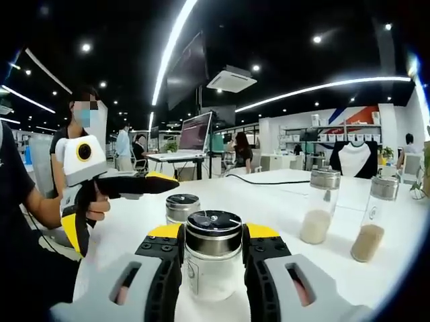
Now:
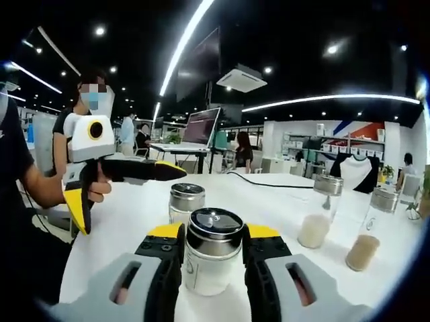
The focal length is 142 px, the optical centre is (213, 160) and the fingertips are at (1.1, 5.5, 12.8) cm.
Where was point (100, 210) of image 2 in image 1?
[103, 228]
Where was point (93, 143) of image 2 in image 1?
[84, 165]
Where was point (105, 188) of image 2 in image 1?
[104, 206]
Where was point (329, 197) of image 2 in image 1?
[328, 191]
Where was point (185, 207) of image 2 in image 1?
[181, 218]
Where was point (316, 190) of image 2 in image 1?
[313, 186]
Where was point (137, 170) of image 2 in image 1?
[131, 185]
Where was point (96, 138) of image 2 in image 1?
[86, 159]
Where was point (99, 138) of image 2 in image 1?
[89, 159]
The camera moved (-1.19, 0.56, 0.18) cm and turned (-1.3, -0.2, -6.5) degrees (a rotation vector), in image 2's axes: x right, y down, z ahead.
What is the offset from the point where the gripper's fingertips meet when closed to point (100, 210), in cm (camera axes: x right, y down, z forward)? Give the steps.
In image 1: (103, 228)
Lens distortion: too large to triangulate
Depth by eye ≈ 20.0 cm
Right of the camera ≈ -22.1 cm
Down from the camera ≈ 9.9 cm
Offset = (right, down, depth) - fingertips = (-22.1, 9.9, 20.0) - (1.1, 5.5, 12.8) = (-23.2, 4.4, 7.2) cm
Is that point where the fingertips would close? no
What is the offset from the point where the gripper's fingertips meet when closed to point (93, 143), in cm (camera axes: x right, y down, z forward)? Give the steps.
In image 1: (84, 165)
Lens distortion: too large to triangulate
Depth by eye ≈ 14.3 cm
Right of the camera ≈ -16.4 cm
Down from the camera ≈ -2.3 cm
Offset = (right, down, depth) - fingertips = (-16.4, -2.3, 14.3) - (1.1, 5.5, 12.8) = (-17.5, -7.8, 1.5) cm
Is that point where the fingertips would close? no
